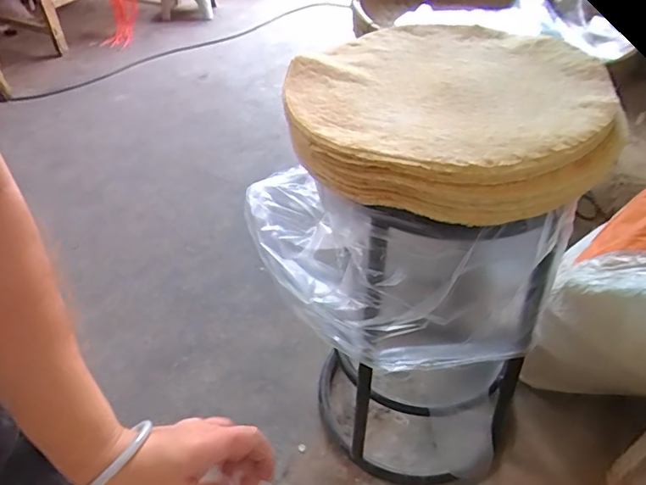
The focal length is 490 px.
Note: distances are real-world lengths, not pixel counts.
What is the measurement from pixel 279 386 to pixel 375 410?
20.7 centimetres

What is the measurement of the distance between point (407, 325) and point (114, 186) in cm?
136.1

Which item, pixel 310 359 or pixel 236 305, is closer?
pixel 310 359

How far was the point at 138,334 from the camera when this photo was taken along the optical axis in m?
1.159

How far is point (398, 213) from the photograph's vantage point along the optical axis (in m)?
0.500

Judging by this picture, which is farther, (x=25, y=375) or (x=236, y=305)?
(x=236, y=305)

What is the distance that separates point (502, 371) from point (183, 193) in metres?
1.084

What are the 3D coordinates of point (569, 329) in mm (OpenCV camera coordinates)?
(357, 126, 716)

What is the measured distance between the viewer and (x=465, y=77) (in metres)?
0.595

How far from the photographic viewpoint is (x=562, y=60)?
2.099 ft

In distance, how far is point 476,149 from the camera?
472 mm

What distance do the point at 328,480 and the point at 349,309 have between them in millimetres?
429

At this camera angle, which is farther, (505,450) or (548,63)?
(505,450)

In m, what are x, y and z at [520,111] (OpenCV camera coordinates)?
(0.218, -0.145, 0.546)

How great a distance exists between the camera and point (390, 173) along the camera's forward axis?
0.463 metres

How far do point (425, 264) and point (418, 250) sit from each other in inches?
0.66

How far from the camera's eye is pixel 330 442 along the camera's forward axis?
95.0 cm

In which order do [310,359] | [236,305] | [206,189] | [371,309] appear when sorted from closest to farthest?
[371,309]
[310,359]
[236,305]
[206,189]

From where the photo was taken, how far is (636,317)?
0.565 metres

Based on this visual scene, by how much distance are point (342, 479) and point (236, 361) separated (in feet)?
1.143

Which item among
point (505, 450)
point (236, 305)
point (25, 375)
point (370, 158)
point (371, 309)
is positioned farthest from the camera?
point (236, 305)

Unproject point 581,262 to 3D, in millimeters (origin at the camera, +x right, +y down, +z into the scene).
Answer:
(379, 29, 723)

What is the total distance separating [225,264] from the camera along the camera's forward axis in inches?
51.24
